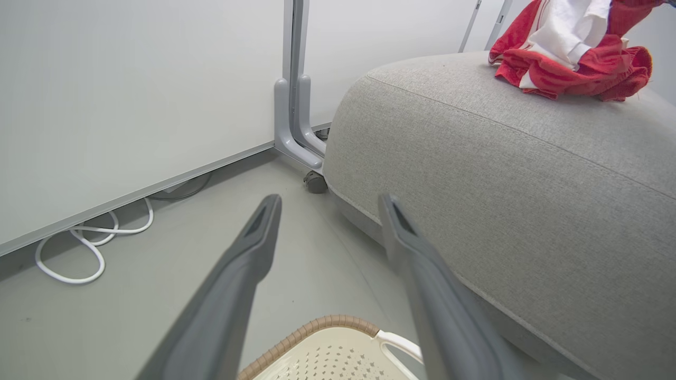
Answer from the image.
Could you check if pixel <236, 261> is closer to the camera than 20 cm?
yes
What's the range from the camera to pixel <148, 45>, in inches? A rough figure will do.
15 in
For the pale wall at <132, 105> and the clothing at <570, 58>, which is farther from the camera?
the pale wall
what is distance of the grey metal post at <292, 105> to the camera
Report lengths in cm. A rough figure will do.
71 cm
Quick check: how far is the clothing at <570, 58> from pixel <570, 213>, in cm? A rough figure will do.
18 cm
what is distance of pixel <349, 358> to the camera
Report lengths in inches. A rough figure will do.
11 in
